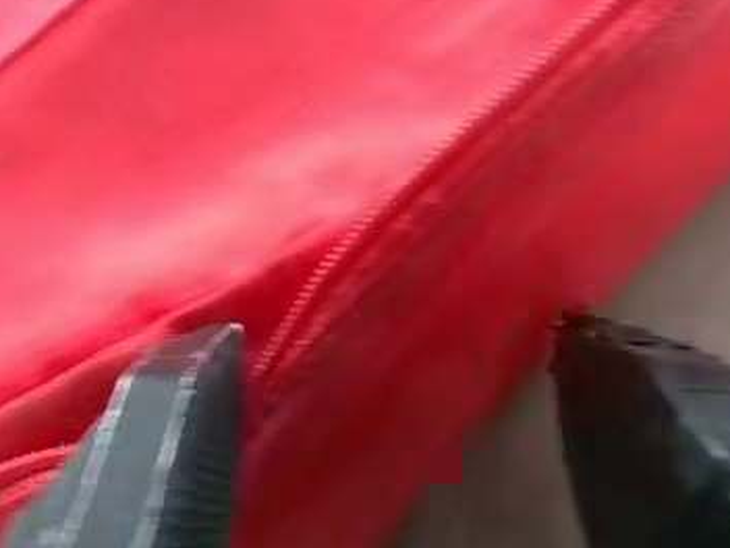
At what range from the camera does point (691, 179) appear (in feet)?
0.359

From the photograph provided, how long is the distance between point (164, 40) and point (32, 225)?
0.122 feet

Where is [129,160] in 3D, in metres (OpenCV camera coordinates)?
(-0.037, -0.018, 0.128)

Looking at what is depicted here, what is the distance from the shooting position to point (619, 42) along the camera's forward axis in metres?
0.088

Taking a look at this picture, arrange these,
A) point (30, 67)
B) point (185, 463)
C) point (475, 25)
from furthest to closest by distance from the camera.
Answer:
point (30, 67) → point (475, 25) → point (185, 463)

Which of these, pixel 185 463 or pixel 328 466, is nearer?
pixel 185 463

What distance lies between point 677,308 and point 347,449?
4.8 centimetres

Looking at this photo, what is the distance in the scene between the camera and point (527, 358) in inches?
4.11

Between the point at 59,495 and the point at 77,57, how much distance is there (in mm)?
97

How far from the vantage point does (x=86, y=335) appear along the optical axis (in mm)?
106

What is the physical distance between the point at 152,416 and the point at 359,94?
5.9 cm

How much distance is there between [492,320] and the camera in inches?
3.87

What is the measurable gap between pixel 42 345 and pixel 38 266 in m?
0.019

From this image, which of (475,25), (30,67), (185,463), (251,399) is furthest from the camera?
(30,67)

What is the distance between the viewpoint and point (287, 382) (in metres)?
0.089

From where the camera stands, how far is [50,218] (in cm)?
12.9

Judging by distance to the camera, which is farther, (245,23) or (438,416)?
(245,23)

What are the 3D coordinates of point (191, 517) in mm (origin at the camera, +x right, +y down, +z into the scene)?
(-15, 21, 69)

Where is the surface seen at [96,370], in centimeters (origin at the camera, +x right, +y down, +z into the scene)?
(-3.3, 1.2, 9.8)

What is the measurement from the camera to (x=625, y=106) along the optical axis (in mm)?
95

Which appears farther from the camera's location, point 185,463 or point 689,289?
point 689,289

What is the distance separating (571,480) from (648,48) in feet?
0.165

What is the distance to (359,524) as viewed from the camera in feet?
0.335
